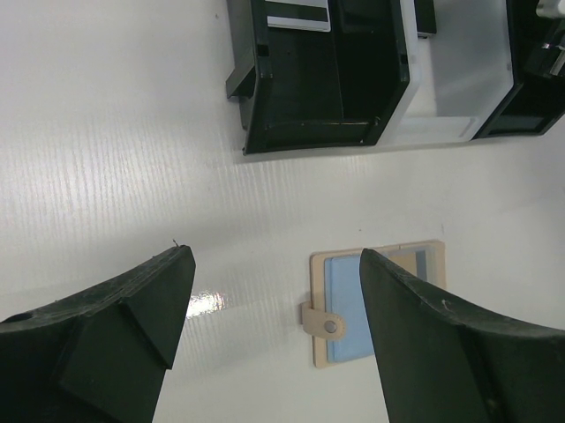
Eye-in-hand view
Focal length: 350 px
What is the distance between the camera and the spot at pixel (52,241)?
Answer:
234 millimeters
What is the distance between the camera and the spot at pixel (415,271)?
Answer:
356 millimeters
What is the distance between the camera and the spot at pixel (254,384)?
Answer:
291 millimeters
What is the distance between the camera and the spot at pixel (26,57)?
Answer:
229 millimeters
